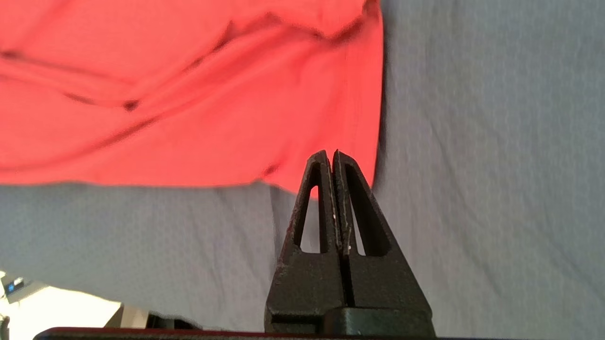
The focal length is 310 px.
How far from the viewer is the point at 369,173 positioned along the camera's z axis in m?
0.196

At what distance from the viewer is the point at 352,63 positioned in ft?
0.671

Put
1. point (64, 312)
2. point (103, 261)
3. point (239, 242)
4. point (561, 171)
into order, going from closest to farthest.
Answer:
point (561, 171) < point (239, 242) < point (103, 261) < point (64, 312)

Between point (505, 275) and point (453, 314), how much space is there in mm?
41

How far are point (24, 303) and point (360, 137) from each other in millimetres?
1374

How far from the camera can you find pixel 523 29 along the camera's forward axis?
0.189m

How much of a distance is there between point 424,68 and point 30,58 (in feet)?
1.153

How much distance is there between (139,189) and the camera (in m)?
0.258

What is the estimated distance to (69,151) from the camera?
25.9cm

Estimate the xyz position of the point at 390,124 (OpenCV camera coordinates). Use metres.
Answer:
(0.057, -0.030, 0.199)

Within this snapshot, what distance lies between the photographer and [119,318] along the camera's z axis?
662mm

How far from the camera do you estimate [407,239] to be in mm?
194

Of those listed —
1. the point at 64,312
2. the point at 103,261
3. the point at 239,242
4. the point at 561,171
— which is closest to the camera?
the point at 561,171

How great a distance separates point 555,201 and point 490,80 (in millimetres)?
83

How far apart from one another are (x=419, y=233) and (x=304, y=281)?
13.7 centimetres

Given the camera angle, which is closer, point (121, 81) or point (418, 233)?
point (418, 233)

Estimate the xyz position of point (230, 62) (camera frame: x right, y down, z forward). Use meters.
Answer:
(-0.052, -0.078, 0.220)

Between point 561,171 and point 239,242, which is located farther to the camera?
point 239,242

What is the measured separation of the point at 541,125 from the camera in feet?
0.604

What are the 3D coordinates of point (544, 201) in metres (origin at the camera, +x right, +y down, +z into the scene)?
(0.145, 0.019, 0.183)

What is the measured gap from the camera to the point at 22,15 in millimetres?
296

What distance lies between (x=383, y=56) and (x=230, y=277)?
0.196 m
